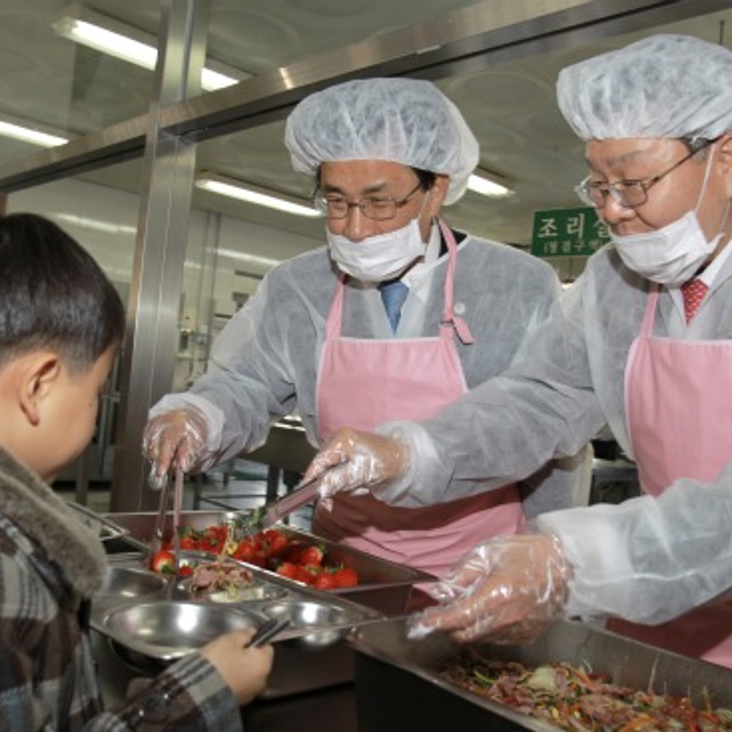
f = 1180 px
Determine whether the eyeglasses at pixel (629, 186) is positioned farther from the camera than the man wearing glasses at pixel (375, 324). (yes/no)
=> no
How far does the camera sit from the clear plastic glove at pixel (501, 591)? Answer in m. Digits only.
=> 1.26
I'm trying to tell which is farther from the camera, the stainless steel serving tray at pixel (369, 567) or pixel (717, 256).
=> stainless steel serving tray at pixel (369, 567)
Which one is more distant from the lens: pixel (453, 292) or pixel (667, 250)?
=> pixel (453, 292)
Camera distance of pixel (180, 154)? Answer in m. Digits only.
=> 2.56
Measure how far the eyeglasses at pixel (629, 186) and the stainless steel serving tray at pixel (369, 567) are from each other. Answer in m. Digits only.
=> 0.70
